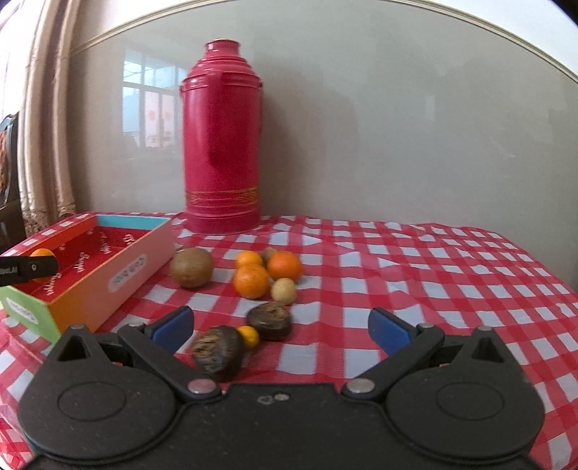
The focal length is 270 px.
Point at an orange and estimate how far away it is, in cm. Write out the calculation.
Position in the image: (251, 278)
Opposite edges: (233, 284), (268, 279)
Size in pixels = sqrt((268 - 233)**2 + (284 - 279)**2) = 35 px
True size ~ 3.8 cm
Depth = focal length * true size / size in pixels = 270 * 3.8 / 35 = 29.3 cm
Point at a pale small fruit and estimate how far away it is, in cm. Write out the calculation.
Position in the image: (284, 291)
Opposite edges: (271, 291), (296, 291)
Size in pixels = 296 - 271 = 25 px
True size ~ 2.6 cm
Depth = focal length * true size / size in pixels = 270 * 2.6 / 25 = 28.1 cm
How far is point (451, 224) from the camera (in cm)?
54.1
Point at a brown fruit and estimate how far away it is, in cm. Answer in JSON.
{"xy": [191, 265], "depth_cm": 29.1}
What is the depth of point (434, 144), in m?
0.490
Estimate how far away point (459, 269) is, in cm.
34.4
